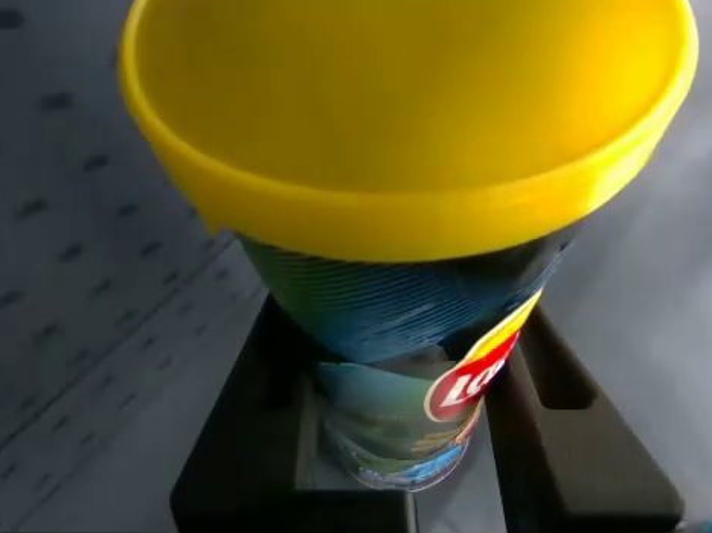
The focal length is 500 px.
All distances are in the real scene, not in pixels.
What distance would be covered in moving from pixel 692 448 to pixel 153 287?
26.6 centimetres

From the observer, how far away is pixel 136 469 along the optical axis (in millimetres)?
245

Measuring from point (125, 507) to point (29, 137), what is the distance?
0.172m

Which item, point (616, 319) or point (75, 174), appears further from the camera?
point (616, 319)

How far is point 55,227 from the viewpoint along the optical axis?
0.628ft

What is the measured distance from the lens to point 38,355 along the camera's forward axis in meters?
0.209

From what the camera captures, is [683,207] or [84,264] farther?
[683,207]

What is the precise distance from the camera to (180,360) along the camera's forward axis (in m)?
0.277

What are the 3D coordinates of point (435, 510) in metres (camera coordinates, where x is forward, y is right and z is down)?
(0.220, 0.036, 0.111)

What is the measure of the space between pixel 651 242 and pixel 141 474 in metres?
0.312

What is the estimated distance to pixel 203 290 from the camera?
0.888 feet

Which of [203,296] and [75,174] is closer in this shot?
[75,174]

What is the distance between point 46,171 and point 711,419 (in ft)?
0.999

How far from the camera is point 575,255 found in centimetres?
29.4

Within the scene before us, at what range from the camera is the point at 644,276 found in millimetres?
282

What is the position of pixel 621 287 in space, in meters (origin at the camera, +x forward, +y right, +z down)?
(0.279, 0.151, 0.012)

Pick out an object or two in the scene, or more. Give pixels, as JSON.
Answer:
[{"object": "held can", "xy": [404, 148]}]

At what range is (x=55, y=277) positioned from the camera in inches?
7.89
